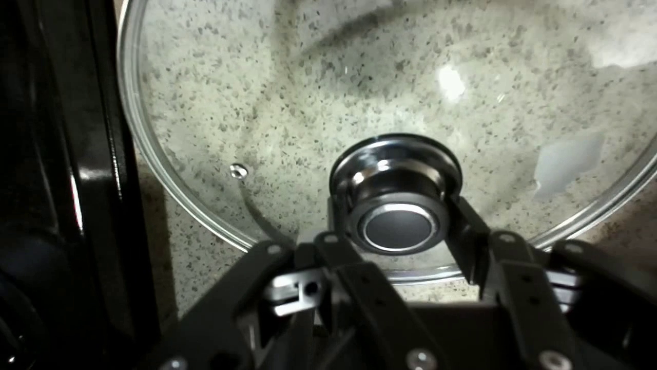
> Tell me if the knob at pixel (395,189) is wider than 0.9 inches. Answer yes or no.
Yes
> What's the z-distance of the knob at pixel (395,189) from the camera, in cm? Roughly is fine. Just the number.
15
